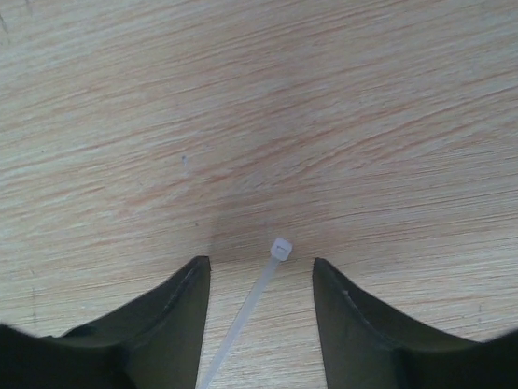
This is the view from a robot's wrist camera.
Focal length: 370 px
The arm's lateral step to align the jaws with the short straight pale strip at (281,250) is 1.0 centimetres right.
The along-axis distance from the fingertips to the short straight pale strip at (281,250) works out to 0.9 centimetres.
